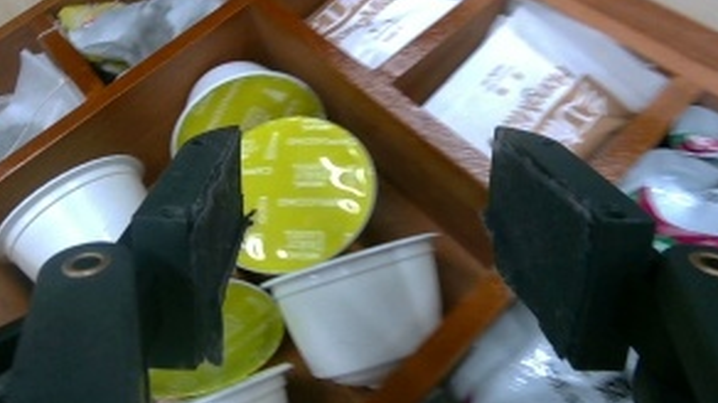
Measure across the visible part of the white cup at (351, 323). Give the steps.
Physical size ≈ 3.8 cm
Edge pixels: (296, 342), (438, 295)
Apparent size = √((438 − 296)² + (342 − 295)²) = 150 px
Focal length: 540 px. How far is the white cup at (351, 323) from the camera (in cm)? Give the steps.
Distance from the camera = focal length × physical size ÷ apparent size = 540 × 3.8 ÷ 150 = 13.7 cm
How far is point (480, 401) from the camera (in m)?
0.125
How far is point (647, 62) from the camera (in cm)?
15.0
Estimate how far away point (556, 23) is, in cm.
16.5
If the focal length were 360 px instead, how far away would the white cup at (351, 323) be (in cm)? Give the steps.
Distance from the camera = focal length × physical size ÷ apparent size = 360 × 3.8 ÷ 150 = 9.1 cm
